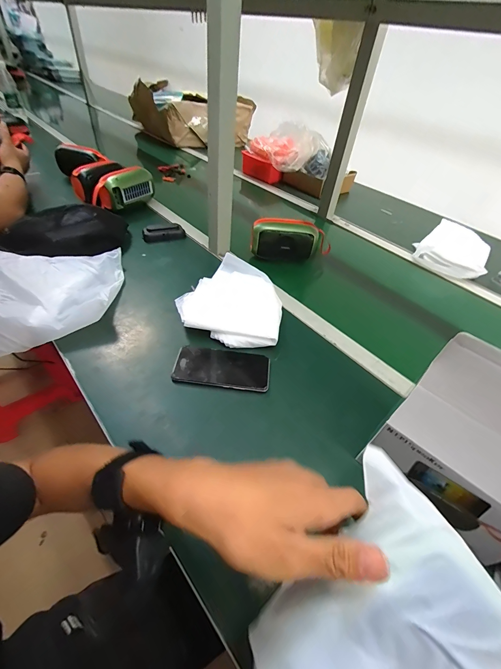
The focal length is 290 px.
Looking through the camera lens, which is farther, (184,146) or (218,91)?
(184,146)

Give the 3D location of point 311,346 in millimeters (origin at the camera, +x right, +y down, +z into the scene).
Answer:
(111, 21, 536)

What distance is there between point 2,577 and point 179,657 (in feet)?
2.817

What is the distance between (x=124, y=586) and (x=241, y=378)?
388 mm

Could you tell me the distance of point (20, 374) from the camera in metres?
1.363

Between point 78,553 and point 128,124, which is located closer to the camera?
point 78,553

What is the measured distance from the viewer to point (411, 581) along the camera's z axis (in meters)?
0.184

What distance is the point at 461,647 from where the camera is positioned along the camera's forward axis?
0.172m

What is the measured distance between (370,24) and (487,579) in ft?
3.335

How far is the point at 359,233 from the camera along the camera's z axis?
0.972m

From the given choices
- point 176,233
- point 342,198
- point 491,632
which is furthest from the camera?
point 342,198

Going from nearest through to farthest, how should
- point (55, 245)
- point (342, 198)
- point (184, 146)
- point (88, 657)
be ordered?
1. point (88, 657)
2. point (55, 245)
3. point (342, 198)
4. point (184, 146)

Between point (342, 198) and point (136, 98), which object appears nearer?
point (342, 198)

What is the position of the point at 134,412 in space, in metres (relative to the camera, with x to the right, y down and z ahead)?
(-0.169, 0.113, 0.430)

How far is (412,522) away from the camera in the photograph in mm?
203

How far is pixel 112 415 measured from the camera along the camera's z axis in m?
0.426

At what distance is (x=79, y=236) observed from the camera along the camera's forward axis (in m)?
0.688

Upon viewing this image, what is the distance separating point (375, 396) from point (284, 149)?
1.071 metres

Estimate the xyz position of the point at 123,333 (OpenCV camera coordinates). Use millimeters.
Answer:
(-235, -1, 542)

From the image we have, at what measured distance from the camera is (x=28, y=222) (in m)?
0.682

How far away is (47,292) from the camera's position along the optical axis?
0.567m

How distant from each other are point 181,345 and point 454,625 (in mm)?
452

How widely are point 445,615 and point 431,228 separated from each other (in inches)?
42.81
